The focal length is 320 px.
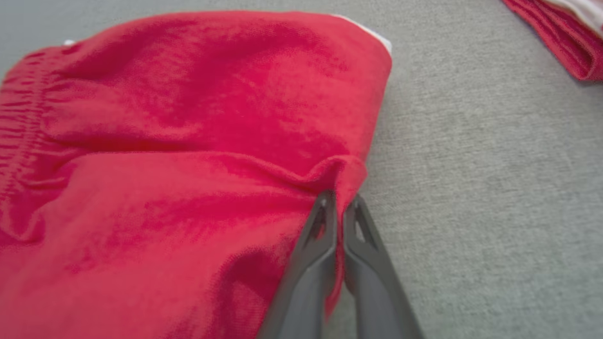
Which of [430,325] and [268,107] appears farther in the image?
[268,107]

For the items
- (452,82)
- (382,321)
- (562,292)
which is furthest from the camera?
(452,82)

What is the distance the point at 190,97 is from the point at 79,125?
0.04m

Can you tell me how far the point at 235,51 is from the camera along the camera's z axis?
0.383 ft

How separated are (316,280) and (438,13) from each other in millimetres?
170

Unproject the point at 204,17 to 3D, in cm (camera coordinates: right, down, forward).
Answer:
(-3.4, -5.3, 11.5)

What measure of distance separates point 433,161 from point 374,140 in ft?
0.08

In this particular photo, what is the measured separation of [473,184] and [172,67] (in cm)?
11.7

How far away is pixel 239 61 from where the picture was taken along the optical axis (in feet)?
0.39

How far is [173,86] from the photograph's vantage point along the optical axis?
0.12 metres

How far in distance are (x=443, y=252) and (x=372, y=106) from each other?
5.5 cm

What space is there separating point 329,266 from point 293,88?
0.07 meters

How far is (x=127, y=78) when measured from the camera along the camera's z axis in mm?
120

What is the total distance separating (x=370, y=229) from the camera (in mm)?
82

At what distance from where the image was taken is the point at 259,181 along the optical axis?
0.11 m

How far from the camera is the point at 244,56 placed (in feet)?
0.39

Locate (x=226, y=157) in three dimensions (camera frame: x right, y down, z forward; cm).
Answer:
(-2.6, -0.4, 11.4)

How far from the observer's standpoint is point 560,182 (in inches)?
4.19

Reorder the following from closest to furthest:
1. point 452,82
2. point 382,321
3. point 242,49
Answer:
1. point 382,321
2. point 242,49
3. point 452,82

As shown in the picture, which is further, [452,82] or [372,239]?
[452,82]

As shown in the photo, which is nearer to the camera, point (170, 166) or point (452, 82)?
point (170, 166)

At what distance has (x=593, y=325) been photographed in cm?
8.3

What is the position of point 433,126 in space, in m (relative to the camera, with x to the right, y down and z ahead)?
(0.055, -0.018, 0.129)
